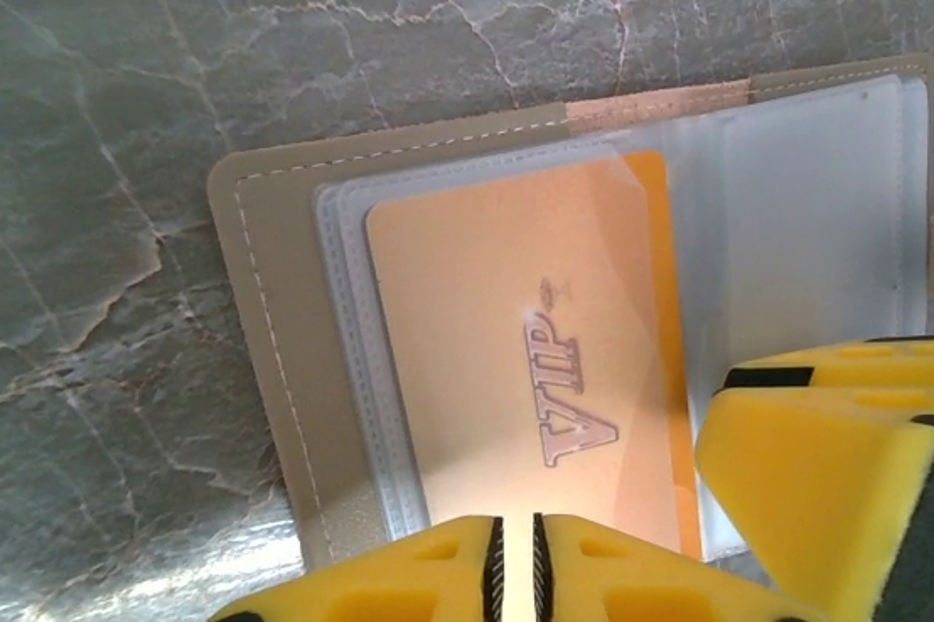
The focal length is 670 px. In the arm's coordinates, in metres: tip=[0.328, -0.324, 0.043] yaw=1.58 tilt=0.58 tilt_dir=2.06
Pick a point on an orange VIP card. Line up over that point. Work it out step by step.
Orange VIP card: pixel (518, 368)
Going straight down, the gripper lands at: (446, 478)
Offset right in the image: about 0.014 m
Offset up in the image: about 0.018 m
Image right, in the arm's axes = (cos(yaw), sin(yaw)) = (cos(1.58), sin(1.58)) = (-0.009, 1.000)
Image up, in the arm's axes = (-sin(yaw), cos(yaw)) = (-1.000, -0.009)
Move = offset right * image right + offset up * image up = 0.014 * (-0.009, 1.000) + 0.018 * (-1.000, -0.009) = (-0.018, 0.014) m
Target = tip + move = (0.328, -0.324) + (-0.018, 0.014) = (0.310, -0.310) m
Distance to move = sqrt((-0.018)^2 + 0.014^2) = 0.023 m
Already lined up (within 0.02 m)? 0.023 >= 0.02, so no
